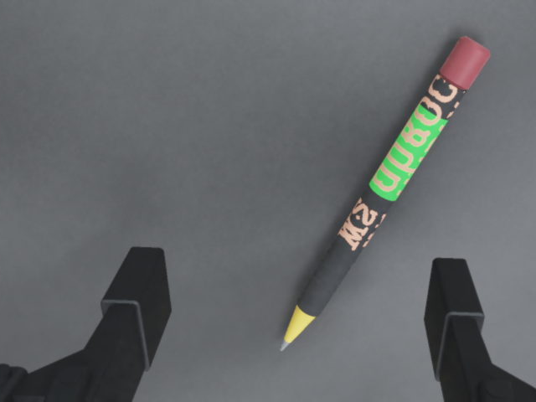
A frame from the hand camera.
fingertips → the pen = 4.5cm
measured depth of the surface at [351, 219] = 19.4cm
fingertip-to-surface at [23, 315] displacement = Left by 10.8cm, down by 4.1cm, forward by 3.2cm
